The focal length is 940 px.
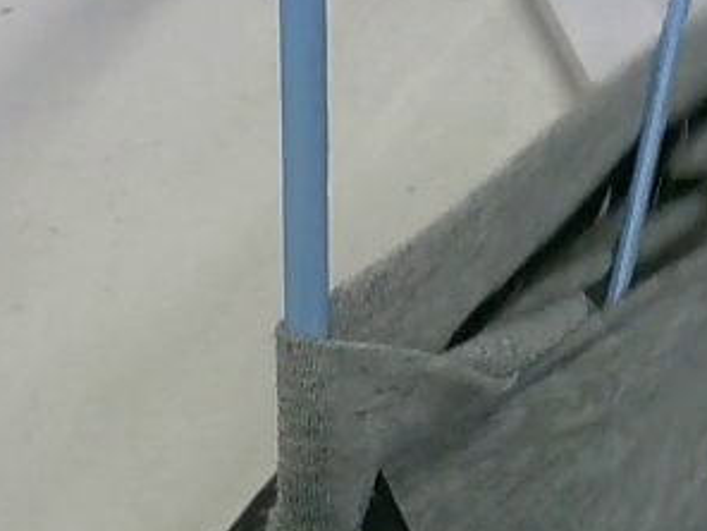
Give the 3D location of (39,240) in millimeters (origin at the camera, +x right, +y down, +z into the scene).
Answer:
(-116, -9, 348)

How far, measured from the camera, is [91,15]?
1.178 feet

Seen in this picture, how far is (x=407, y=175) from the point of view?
0.32 metres

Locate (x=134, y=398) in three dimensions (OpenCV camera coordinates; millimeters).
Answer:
(-78, 47, 330)

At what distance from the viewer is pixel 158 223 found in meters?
0.34

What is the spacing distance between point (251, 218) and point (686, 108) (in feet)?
0.48

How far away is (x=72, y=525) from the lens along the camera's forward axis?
326mm

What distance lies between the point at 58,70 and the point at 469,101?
0.15 m

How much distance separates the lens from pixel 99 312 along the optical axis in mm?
338

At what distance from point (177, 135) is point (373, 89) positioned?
2.86 inches

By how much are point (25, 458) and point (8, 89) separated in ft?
0.45

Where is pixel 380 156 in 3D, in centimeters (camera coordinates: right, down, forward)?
(0.9, -3.7, 32.7)

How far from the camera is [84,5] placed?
1.182ft

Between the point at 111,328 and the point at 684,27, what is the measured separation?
216 mm

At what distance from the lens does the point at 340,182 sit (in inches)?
12.93

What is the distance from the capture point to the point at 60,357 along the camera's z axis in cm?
33.8

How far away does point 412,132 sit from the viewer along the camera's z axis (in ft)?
1.07

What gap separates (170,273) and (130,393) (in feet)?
0.15
